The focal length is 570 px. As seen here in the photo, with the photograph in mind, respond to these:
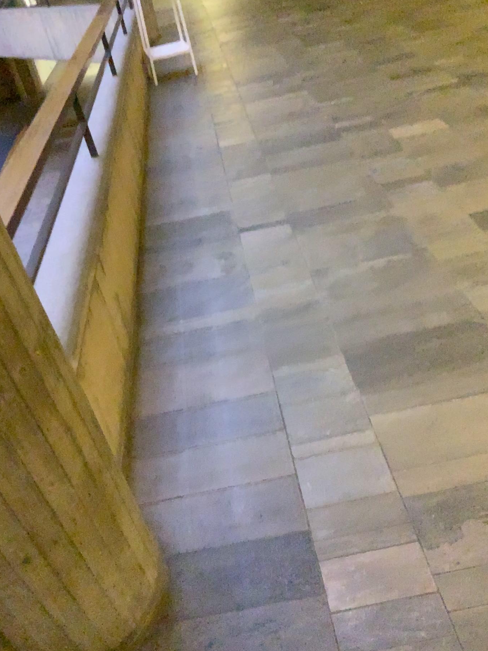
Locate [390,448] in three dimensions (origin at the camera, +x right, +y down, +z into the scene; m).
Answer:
(0.50, 0.42, 1.96)

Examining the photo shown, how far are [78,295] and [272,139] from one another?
2.81 meters

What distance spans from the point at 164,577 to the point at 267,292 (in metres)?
1.49

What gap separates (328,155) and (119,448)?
2826 mm

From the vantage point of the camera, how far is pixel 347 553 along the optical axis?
1704 mm

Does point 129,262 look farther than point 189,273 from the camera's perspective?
No

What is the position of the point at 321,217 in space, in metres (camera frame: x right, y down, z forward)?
(0.46, -0.64, 3.37)

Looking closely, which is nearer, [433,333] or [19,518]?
[19,518]

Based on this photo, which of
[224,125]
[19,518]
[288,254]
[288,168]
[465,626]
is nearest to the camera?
[19,518]

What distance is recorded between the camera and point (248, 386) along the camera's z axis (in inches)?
92.1

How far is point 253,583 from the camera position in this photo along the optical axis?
167 cm

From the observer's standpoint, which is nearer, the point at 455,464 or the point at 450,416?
the point at 455,464

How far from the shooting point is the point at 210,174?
4138mm

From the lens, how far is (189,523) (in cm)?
187

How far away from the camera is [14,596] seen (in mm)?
1274

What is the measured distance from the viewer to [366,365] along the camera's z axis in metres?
2.32

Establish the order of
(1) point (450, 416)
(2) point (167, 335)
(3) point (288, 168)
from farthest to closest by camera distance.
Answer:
(3) point (288, 168)
(2) point (167, 335)
(1) point (450, 416)

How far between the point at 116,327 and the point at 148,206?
1.84m

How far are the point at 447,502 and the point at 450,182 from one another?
7.52 feet

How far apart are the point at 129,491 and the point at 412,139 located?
10.7ft

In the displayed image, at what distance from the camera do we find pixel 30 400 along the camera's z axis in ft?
3.66

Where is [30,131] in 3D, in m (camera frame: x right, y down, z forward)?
(-0.88, -0.80, 2.34)

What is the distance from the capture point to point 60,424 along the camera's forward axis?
119 centimetres
